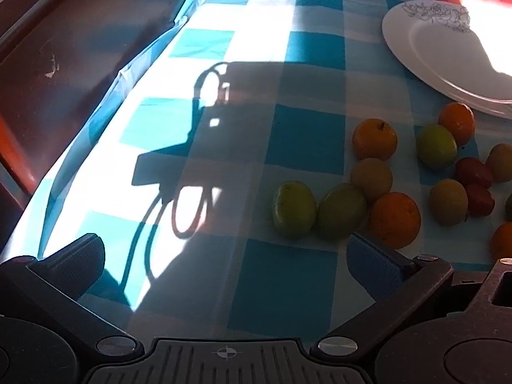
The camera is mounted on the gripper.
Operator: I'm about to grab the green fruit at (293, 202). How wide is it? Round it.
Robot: 1 inch.
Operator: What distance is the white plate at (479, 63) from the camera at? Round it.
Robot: 12 inches.
